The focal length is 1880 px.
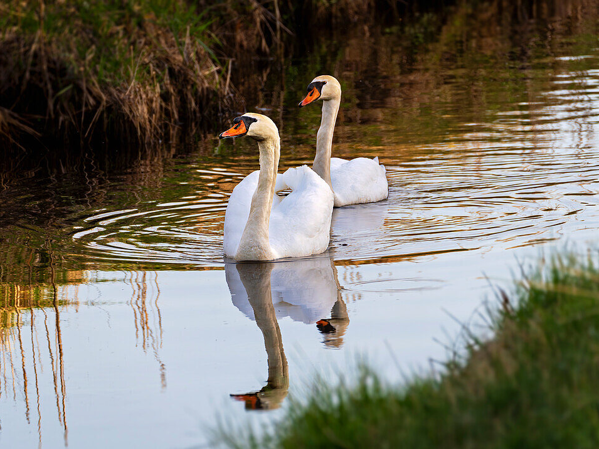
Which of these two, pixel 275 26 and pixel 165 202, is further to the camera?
pixel 275 26

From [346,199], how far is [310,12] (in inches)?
1253

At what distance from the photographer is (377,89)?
3283 centimetres

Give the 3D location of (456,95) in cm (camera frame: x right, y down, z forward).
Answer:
(253, -209, 3024)

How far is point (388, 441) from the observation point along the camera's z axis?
6.48 metres

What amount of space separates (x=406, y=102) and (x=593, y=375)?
23.1 metres

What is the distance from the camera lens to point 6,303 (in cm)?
1333

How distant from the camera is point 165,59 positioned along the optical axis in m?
26.9

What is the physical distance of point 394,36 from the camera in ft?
154

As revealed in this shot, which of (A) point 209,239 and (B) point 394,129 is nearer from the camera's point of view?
(A) point 209,239

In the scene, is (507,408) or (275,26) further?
(275,26)

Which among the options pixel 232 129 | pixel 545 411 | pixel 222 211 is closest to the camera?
pixel 545 411

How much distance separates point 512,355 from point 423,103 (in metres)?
22.0

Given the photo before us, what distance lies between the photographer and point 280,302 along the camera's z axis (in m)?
13.0

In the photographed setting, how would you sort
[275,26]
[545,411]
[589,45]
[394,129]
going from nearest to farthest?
[545,411] → [394,129] → [589,45] → [275,26]

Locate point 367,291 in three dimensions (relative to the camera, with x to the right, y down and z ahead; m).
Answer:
(0.47, 0.47, 13.07)

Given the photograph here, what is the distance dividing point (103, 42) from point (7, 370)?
15.0 metres

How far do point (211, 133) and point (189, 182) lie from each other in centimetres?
626

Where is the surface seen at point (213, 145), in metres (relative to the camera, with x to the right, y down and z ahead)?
(-1.18, -1.09, 25.79)

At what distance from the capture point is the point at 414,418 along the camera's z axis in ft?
22.4

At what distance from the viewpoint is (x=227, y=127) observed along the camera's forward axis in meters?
28.4

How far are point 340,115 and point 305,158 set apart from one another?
6.00 m

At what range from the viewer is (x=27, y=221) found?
59.5 feet
